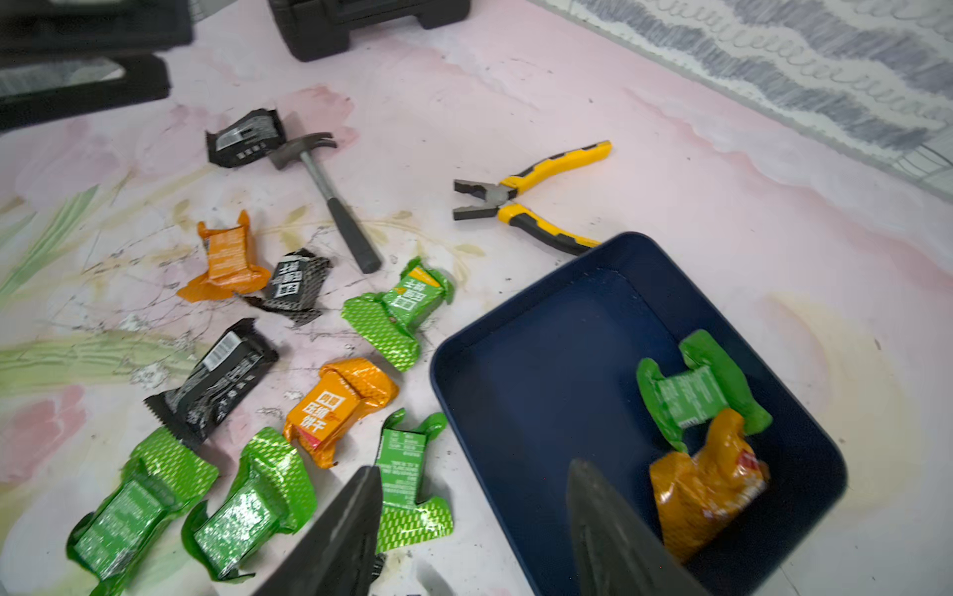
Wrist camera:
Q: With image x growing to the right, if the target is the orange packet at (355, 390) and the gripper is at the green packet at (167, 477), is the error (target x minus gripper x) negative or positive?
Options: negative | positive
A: positive
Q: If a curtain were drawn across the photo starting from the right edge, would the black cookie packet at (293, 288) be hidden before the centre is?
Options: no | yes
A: no
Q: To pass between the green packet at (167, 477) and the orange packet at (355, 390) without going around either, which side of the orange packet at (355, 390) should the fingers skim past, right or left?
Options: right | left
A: left
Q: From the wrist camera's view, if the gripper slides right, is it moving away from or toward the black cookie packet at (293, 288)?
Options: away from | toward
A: away from
